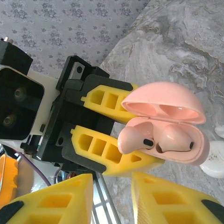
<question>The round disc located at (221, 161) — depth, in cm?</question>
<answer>Around 23.2 centimeters.</answer>
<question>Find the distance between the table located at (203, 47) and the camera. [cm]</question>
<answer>It's 35.9 centimeters away.</answer>
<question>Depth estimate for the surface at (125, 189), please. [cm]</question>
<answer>Approximately 34.3 centimeters.</answer>
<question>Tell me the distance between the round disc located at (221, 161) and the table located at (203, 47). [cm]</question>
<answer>Looks like 23.3 centimeters.</answer>
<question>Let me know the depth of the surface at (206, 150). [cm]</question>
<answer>The camera is 9.0 centimeters from the surface at (206, 150).</answer>
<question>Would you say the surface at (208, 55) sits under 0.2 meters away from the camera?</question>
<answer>No</answer>
